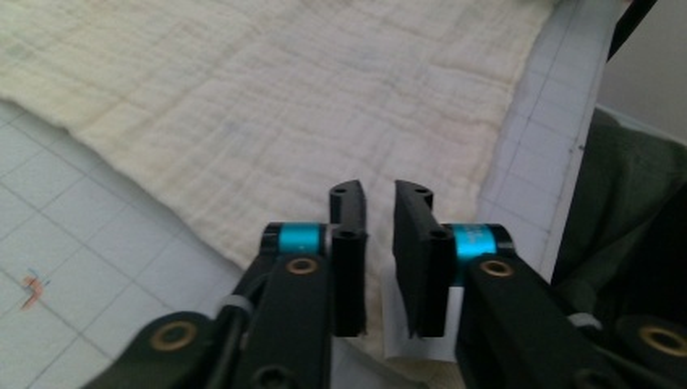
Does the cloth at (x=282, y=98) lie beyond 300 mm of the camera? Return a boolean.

false

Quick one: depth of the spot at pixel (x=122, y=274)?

approx. 118 mm

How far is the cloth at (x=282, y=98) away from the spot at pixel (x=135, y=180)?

approx. 74 mm

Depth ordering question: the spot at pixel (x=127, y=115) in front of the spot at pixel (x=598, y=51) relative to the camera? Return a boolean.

true

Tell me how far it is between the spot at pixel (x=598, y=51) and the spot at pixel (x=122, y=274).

approx. 274 mm

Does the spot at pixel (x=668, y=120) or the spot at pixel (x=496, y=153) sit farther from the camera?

the spot at pixel (x=668, y=120)

